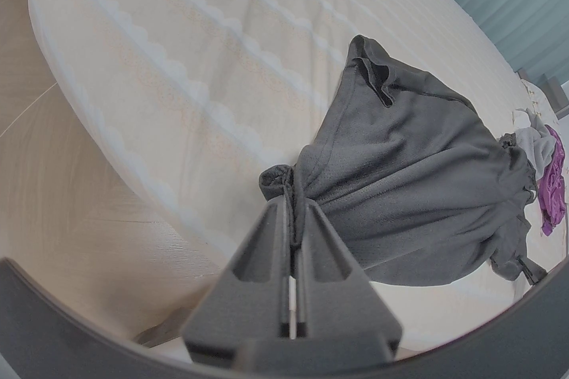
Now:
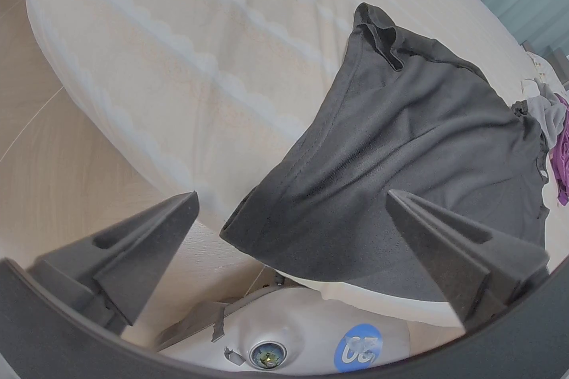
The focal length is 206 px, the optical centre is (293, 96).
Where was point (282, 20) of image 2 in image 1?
[277, 50]
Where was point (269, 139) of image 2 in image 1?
[253, 171]
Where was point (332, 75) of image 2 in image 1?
[321, 109]
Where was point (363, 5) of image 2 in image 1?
[359, 37]
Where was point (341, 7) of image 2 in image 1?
[337, 38]
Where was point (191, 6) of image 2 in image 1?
[188, 29]
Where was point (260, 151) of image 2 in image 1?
[243, 183]
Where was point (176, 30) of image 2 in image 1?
[172, 54]
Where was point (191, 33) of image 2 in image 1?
[187, 59]
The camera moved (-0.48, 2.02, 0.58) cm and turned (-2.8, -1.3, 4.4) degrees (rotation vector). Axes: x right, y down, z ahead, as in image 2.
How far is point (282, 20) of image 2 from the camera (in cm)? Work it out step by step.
Match in image 1: (277, 50)
Lens distortion: small
With the camera's turn undone = (277, 50) rotated by (2.8, 1.3, -4.4) degrees = (278, 41)
Disparity in y = 41 - 20 = 21 px
Pixels from centre = 41 - 96 = -55 px
Depth = (focal length * move down - pixels from centre * move ahead) / disparity = (206 * 2.02 - (-55) * 0.58) / 21 = (416.12 - (-31.9)) / 21 = 448.02 / 21 = 21.3 cm
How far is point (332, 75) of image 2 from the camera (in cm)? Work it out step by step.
Match in image 1: (321, 109)
Lens distortion: small
With the camera's turn undone = (321, 109) rotated by (2.8, 1.3, -4.4) degrees = (326, 97)
Disparity in y = 97 - 75 = 22 px
Pixels from centre = 97 - 96 = 1 px
Depth = (focal length * move down - pixels from centre * move ahead) / disparity = (206 * 2.02 - 1 * 0.58) / 22 = (416.12 - 0.58) / 22 = 415.54 / 22 = 18.9 cm
